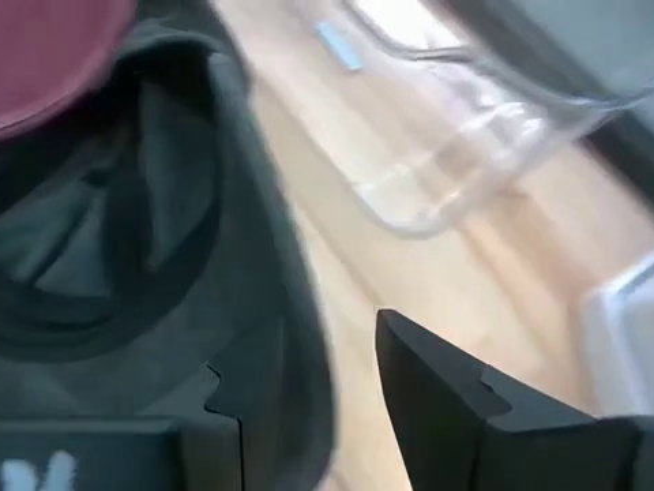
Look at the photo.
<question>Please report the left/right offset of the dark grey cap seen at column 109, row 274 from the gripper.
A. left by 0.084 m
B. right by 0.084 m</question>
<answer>A. left by 0.084 m</answer>
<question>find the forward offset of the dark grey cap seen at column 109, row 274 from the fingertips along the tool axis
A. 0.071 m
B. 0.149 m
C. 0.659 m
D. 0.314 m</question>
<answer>A. 0.071 m</answer>
